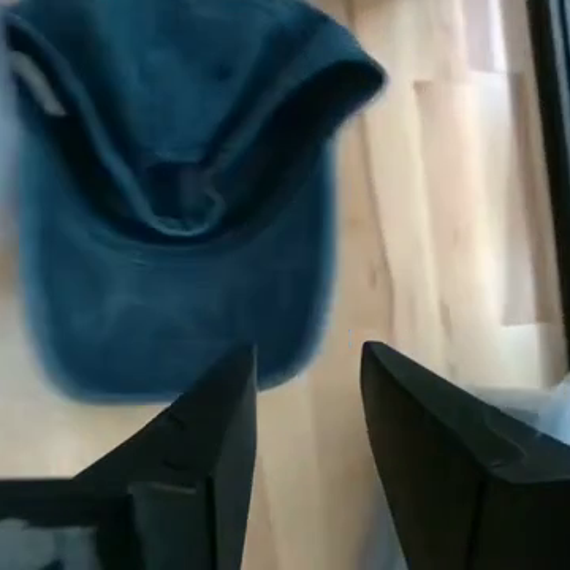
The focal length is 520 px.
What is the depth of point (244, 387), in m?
0.08
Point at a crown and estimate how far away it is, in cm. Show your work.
Position in the image: (168, 189)
Edge pixels: (37, 121), (342, 121)
Apparent span = 342 − 37 = 305 px
Physical span ≈ 14.8 cm
Depth = focal length × physical span / apparent span = 520 × 14.8 / 305 = 25.2 cm
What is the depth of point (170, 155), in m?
0.26
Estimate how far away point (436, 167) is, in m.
0.34
